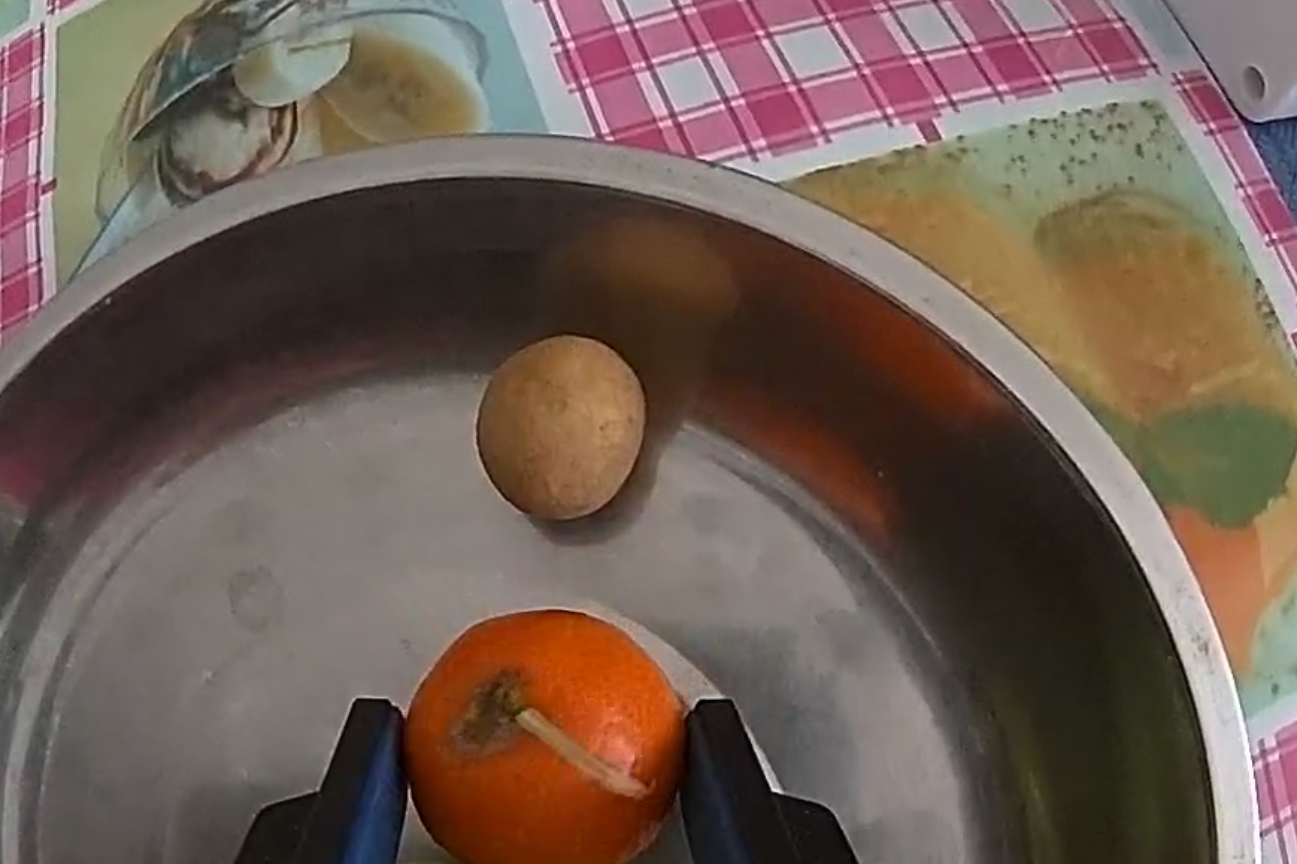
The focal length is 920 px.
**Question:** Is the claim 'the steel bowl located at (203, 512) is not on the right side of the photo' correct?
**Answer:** yes

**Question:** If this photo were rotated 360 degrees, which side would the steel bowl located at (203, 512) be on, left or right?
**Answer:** left

